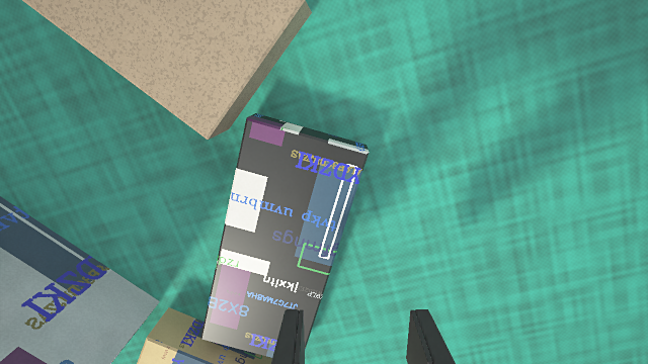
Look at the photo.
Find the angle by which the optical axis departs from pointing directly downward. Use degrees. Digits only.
17
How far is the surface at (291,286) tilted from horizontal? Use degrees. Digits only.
0
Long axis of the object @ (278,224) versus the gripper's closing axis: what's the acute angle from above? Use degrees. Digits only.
74
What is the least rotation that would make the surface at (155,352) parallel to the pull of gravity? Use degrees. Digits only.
90
